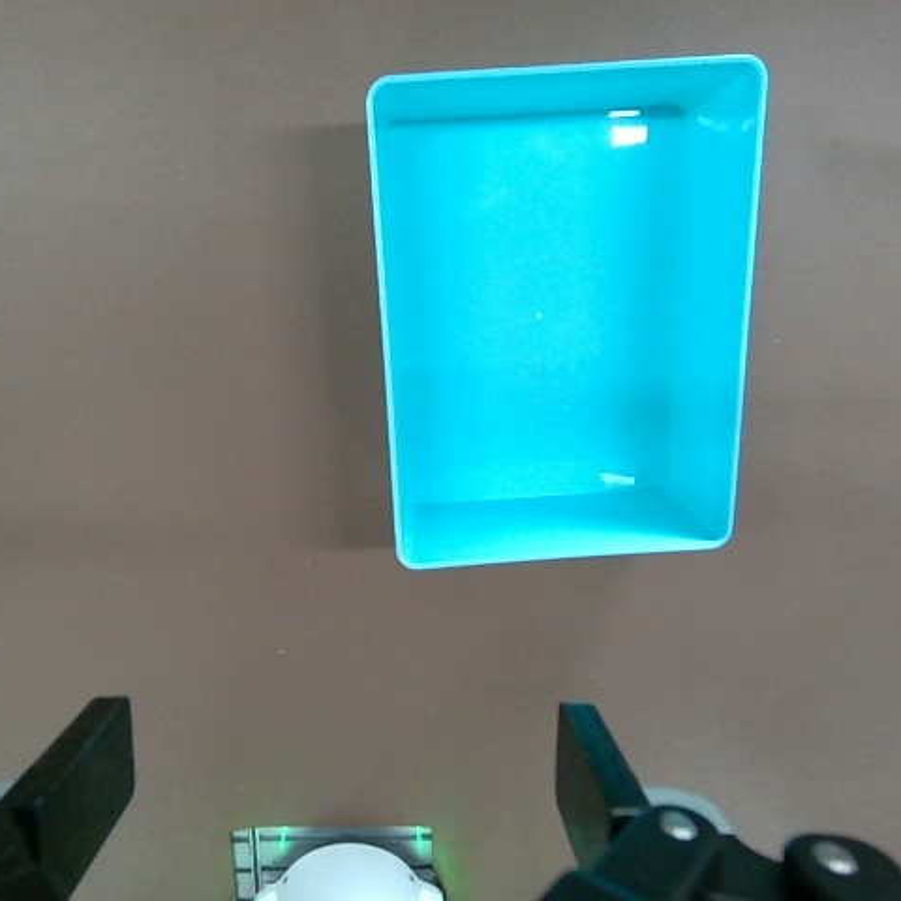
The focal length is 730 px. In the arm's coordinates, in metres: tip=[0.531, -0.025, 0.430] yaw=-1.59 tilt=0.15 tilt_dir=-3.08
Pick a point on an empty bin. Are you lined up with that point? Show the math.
Empty bin: pixel (714, 318)
Spot straight below the gripper: (372, 385)
Error right in the image ≈ 0.243 m
Error up in the image ≈ 0.057 m
Image right, in the arm's axes = (cos(yaw), sin(yaw)) = (cos(-1.59), sin(-1.59)) = (-0.019, -1.000)
Image up, in the arm's axes = (-sin(yaw), cos(yaw)) = (1.000, -0.019)
Move = error right * image right + error up * image up = 0.243 * (-0.019, -1.000) + 0.057 * (1.000, -0.019) = (0.052, -0.244) m
Target = tip + move = (0.531, -0.025) + (0.052, -0.244) = (0.583, -0.269) m
Distance to move = sqrt(0.052^2 + (-0.244)^2) = 0.249 m
Lined up (within 0.02 m)? 0.249 >= 0.02, so no
